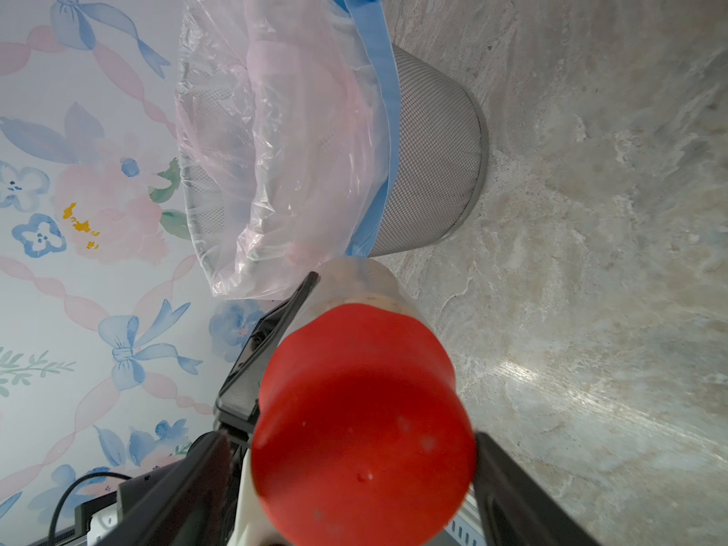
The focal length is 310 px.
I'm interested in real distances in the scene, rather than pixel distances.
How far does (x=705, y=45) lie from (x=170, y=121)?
712 mm

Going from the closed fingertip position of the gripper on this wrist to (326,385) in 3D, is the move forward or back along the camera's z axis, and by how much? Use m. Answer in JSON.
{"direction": "back", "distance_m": 0.018}

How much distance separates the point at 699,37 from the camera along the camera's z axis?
0.238m

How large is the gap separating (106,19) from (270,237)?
60.4 centimetres

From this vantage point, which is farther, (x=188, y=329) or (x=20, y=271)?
(x=188, y=329)

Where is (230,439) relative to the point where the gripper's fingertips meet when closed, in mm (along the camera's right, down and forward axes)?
(-71, 35, 70)

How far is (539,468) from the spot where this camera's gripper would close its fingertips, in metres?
0.362

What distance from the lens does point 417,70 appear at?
0.301 meters

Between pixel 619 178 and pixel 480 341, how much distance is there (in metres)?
0.212

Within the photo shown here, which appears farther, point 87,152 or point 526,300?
point 87,152

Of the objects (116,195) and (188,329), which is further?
(188,329)

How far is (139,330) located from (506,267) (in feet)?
2.106

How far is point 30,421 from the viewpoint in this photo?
19.24 inches

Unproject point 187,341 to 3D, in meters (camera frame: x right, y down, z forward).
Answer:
(-0.373, 0.134, 0.630)

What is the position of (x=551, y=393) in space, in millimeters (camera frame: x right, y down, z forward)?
(200, 121, 337)

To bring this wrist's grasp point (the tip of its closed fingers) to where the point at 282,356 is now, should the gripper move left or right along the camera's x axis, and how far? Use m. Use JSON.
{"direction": "left", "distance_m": 0.022}

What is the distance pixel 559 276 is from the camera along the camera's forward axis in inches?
12.67

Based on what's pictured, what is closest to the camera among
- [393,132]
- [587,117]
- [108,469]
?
[393,132]

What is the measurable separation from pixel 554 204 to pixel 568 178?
0.081 feet

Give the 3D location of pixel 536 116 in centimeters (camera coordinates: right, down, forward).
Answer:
(17.8, -15.1, 32.4)

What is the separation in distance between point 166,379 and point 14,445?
0.739 feet

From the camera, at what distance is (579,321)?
0.312m

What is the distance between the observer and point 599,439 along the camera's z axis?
12.12 inches

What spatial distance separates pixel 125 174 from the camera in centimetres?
53.0

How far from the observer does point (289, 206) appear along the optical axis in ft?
0.635

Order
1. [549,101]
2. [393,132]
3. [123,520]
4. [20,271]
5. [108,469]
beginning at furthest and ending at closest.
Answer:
1. [108,469]
2. [20,271]
3. [549,101]
4. [393,132]
5. [123,520]

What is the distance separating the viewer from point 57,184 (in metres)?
0.474
